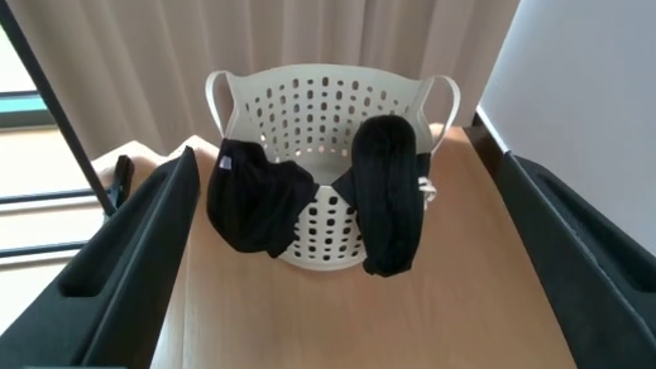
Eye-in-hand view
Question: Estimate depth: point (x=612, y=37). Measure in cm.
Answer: Point (x=612, y=37) lies at roughly 65.7 centimetres from the camera.

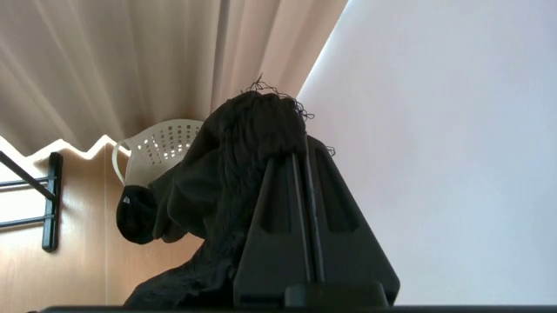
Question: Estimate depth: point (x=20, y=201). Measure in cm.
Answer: Point (x=20, y=201) lies at roughly 96.0 centimetres from the camera.

